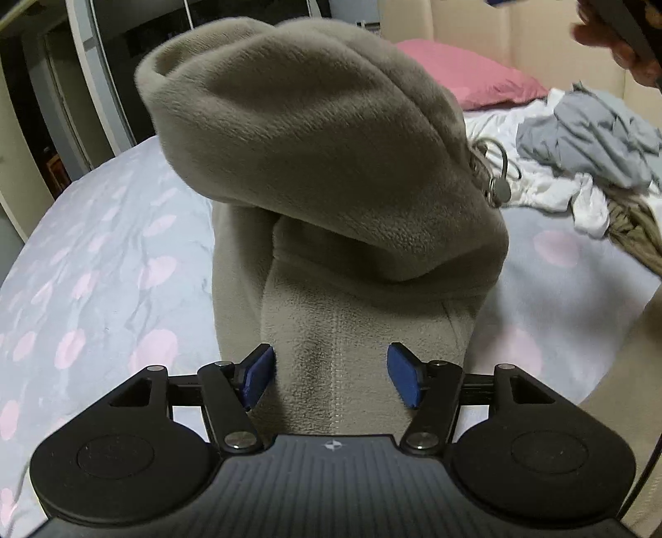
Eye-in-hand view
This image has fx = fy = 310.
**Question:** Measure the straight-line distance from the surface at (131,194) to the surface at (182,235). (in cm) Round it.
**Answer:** Just about 39 cm.

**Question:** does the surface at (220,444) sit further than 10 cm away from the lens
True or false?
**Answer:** false

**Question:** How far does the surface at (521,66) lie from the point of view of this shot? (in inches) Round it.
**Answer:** It's roughly 30 in from the lens.

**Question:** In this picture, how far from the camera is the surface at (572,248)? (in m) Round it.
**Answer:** 0.31 m or so.

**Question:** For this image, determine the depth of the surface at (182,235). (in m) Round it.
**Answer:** The surface at (182,235) sits about 0.47 m away.

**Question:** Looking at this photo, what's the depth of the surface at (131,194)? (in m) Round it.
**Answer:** The surface at (131,194) sits about 0.68 m away.

